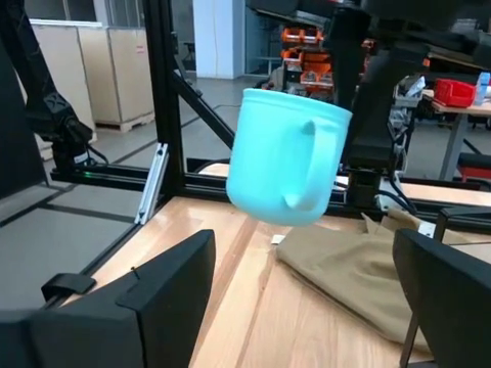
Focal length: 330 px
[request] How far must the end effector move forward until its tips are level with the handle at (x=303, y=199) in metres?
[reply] About 0.114 m.
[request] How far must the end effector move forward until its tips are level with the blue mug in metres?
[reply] About 0.125 m.
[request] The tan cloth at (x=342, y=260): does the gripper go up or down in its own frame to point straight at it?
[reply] Down.
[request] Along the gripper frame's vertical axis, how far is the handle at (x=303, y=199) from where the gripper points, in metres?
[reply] Down: 0.034 m.
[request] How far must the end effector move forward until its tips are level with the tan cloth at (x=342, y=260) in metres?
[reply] About 0.303 m.
